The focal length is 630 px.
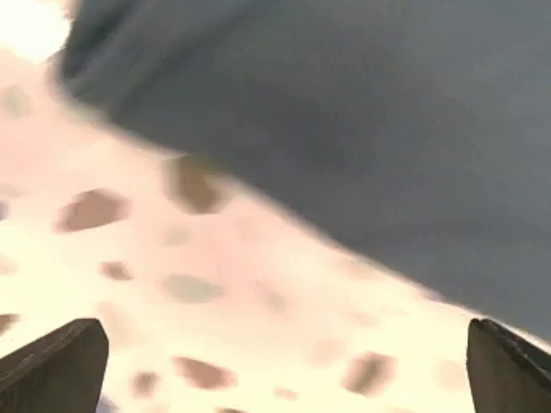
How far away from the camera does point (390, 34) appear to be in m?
0.19

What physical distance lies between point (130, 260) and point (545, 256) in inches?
5.69

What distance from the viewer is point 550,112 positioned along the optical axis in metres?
0.20

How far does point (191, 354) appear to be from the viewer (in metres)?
0.23

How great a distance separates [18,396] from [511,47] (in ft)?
0.54

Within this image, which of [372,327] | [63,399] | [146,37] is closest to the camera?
[63,399]

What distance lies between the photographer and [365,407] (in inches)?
9.37

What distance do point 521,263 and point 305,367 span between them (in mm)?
87

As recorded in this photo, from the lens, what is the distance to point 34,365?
0.11 metres

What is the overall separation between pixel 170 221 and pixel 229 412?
81 mm

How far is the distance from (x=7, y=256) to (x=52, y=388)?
10.0cm

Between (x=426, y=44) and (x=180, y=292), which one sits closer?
(x=426, y=44)

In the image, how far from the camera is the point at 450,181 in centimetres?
20.4

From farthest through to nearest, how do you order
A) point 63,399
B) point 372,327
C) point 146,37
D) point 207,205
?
point 372,327 → point 207,205 → point 146,37 → point 63,399

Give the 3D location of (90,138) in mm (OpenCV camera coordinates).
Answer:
(-56, -20, 194)

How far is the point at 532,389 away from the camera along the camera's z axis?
10.1 cm

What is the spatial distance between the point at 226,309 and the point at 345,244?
4.7 cm

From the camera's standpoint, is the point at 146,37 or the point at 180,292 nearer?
the point at 146,37

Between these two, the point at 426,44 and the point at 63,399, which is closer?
the point at 63,399

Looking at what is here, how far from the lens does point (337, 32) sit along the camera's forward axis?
18.5cm

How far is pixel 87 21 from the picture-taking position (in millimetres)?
181

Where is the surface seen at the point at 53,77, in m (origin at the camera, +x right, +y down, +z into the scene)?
(-0.064, -0.037, 0.187)

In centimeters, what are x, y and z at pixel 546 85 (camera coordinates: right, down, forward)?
(8.6, -3.8, 19.4)
